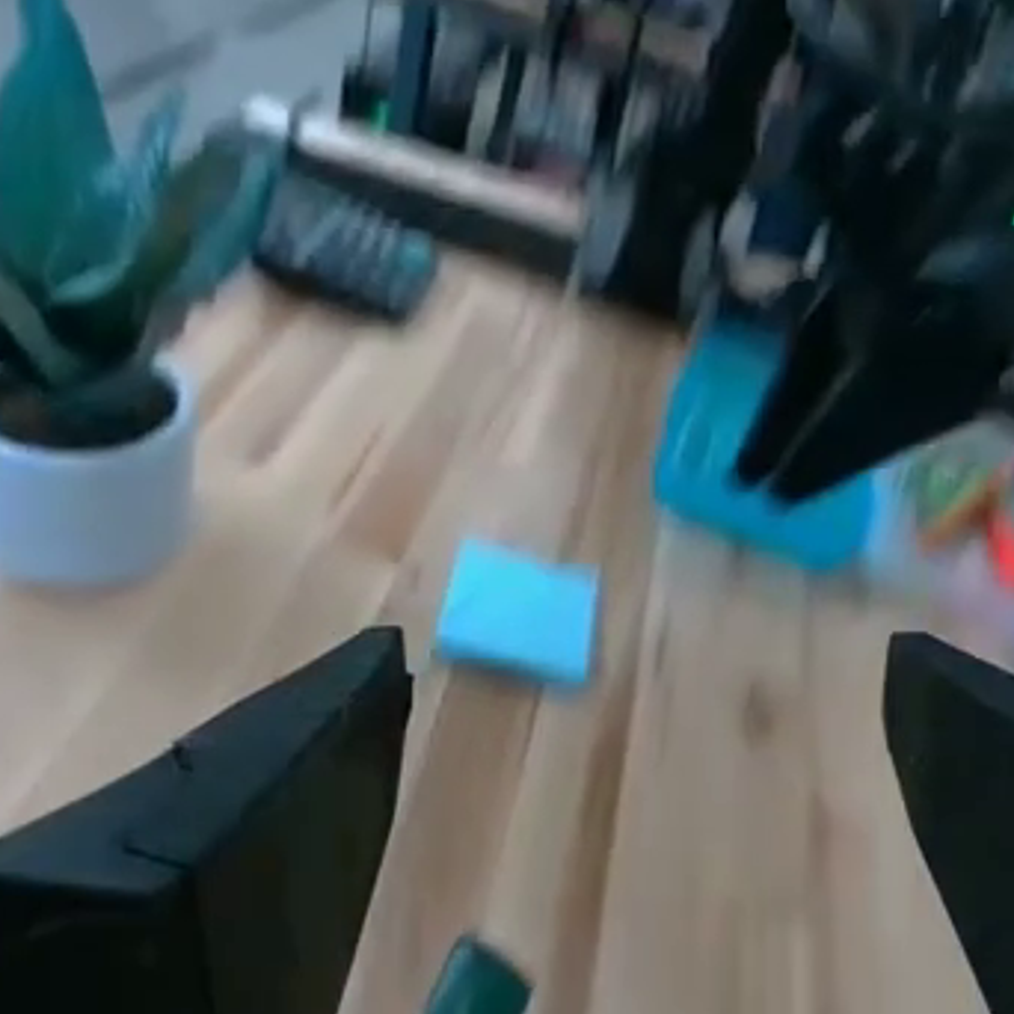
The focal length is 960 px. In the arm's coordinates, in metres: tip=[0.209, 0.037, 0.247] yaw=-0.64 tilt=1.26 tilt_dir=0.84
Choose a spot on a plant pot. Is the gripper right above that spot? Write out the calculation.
Plant pot: pixel (75, 508)
Spot straight below the gripper: below the picture
Offset right in the picture ≈ -0.177 m
Offset up in the picture ≈ 0.250 m
Picture right, in the arm's axes = (cos(yaw), sin(yaw)) = (cos(-0.64), sin(-0.64)) = (0.802, -0.597)
Picture up, in the arm's axes = (-sin(yaw), cos(yaw)) = (0.597, 0.802)
Move = offset right × picture right + offset up × picture up = -0.177 × (0.802, -0.597) + 0.250 × (0.597, 0.802) = (0.007, 0.306) m
New position = tip + move = (0.209, 0.037) + (0.007, 0.306) = (0.216, 0.343) m
Length of the move = √(0.007² + 0.306²) = 0.306 m
Lined up (within 0.02 m)? 0.306 ≥ 0.02, so no
